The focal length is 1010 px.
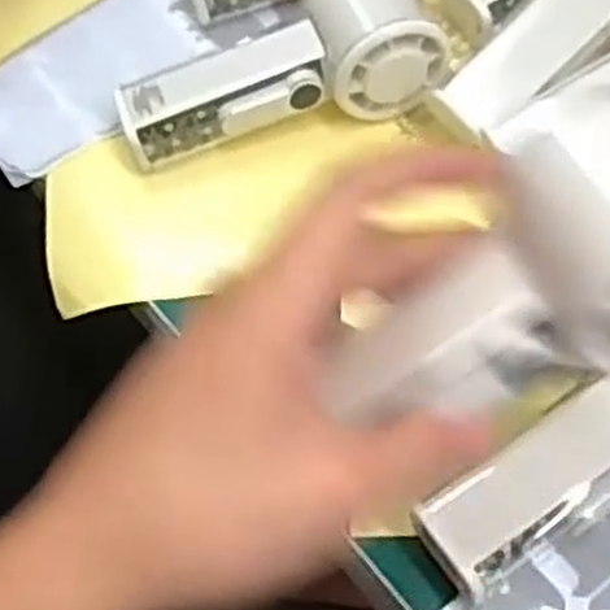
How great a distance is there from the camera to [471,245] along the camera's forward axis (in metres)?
0.284

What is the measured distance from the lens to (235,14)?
0.518m

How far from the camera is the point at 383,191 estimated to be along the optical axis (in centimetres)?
25.9

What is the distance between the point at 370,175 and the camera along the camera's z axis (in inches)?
10.07

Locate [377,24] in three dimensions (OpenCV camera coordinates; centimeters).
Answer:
(3.2, -12.7, 45.2)

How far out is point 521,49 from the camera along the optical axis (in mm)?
460

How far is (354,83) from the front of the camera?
18.05 inches

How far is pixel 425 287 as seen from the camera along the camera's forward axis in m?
0.288

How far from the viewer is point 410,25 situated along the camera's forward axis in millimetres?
451

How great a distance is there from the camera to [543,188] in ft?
0.859
